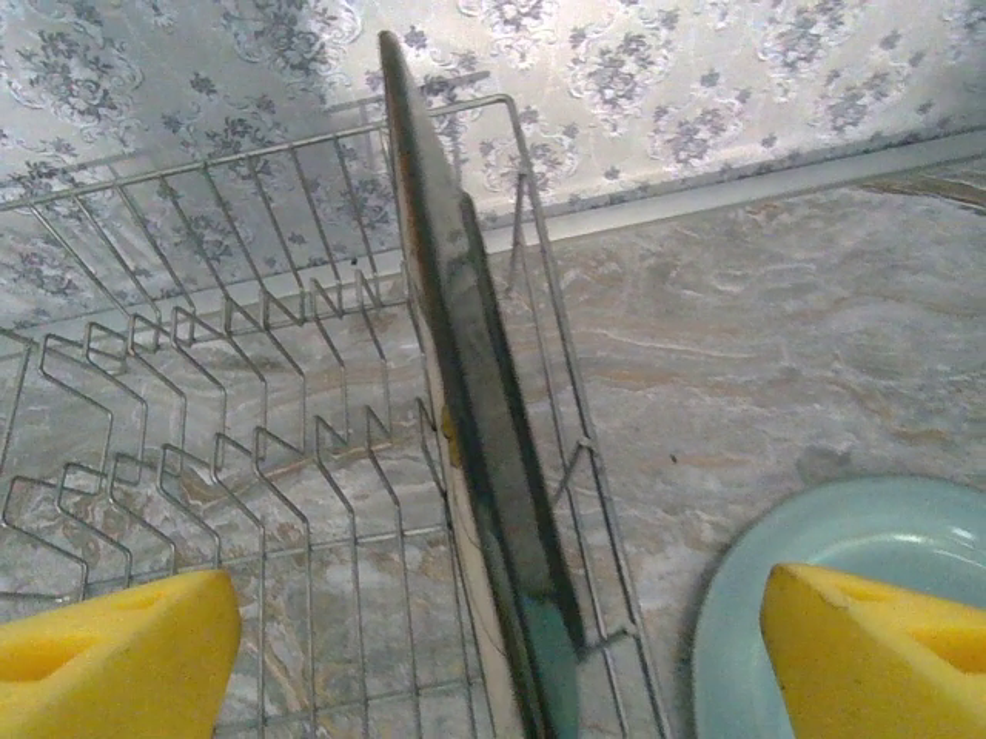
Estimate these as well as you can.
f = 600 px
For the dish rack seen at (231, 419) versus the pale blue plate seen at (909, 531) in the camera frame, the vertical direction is up.
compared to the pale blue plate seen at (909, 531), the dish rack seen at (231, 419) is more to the left in this shot.
